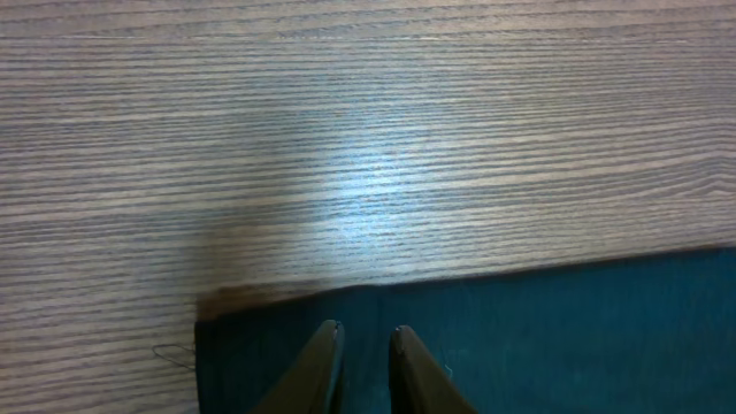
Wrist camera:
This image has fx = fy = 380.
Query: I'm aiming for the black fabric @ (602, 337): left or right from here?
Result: Looks like right.
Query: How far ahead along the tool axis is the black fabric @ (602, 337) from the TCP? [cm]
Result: 8.5 centimeters ahead.
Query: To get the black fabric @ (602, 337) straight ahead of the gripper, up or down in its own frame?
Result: It's down.
